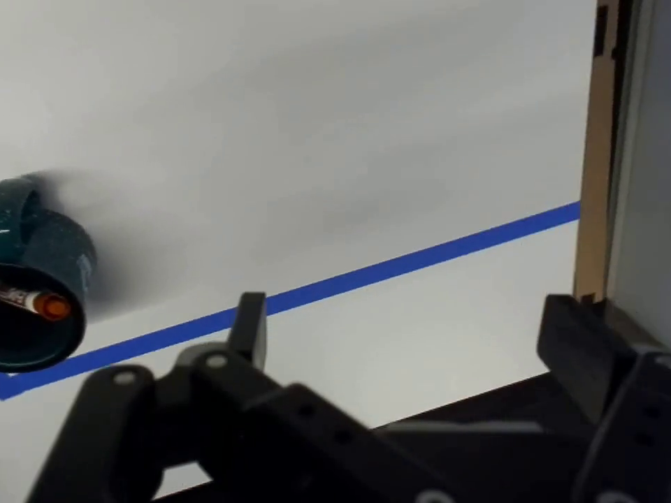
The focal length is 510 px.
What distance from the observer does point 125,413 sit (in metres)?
0.094

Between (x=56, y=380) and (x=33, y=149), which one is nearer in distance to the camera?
(x=33, y=149)

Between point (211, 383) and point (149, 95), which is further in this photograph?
point (149, 95)

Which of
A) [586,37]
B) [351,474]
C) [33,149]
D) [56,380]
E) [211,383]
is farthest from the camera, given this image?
[56,380]

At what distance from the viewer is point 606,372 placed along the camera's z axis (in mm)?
130

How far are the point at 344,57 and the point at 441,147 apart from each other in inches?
4.95

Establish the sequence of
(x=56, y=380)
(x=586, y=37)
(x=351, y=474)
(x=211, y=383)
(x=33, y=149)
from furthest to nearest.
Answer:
(x=56, y=380)
(x=586, y=37)
(x=33, y=149)
(x=211, y=383)
(x=351, y=474)

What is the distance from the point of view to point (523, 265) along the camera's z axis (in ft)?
1.894

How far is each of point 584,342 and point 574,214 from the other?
18.20 inches

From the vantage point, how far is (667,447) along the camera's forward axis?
86 millimetres

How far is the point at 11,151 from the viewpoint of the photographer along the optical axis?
384 mm

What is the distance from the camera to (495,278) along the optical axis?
22.72 inches

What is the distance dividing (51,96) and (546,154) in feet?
1.429

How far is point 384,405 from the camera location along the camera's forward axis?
645 mm

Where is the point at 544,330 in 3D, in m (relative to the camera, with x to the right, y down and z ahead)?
(0.064, 0.024, 0.162)

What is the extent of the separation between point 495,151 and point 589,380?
386 mm

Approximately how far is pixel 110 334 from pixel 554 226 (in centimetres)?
47.1

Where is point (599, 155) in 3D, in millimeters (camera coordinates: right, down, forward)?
(769, -281, 1554)

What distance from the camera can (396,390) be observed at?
637 millimetres

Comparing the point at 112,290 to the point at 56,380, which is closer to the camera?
the point at 112,290

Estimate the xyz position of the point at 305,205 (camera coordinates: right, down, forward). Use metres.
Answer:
(-0.028, -0.043, 0.470)

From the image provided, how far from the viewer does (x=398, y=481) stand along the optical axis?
2.88 inches

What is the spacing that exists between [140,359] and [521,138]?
43.4 centimetres
